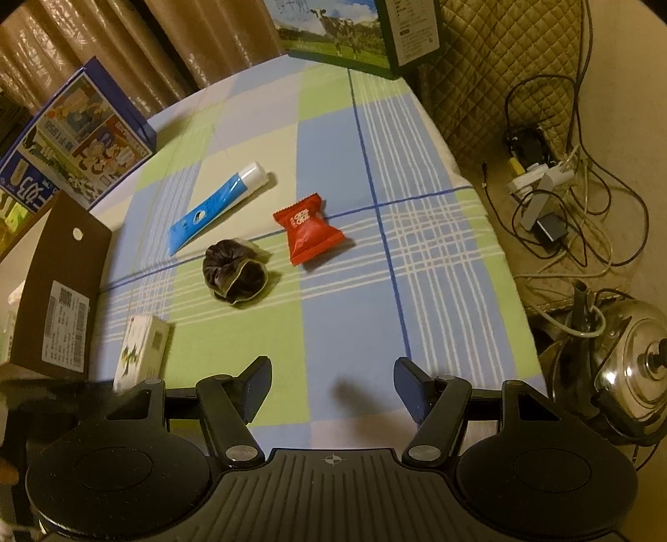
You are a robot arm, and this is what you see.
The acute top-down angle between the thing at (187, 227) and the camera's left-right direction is 22 degrees.
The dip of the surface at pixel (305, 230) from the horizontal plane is 14 degrees.
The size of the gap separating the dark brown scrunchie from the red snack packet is 0.9 inches.
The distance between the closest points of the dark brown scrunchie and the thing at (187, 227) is 2.4 inches.
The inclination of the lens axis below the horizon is 58 degrees.
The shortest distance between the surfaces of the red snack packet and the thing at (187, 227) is 2.0 inches.
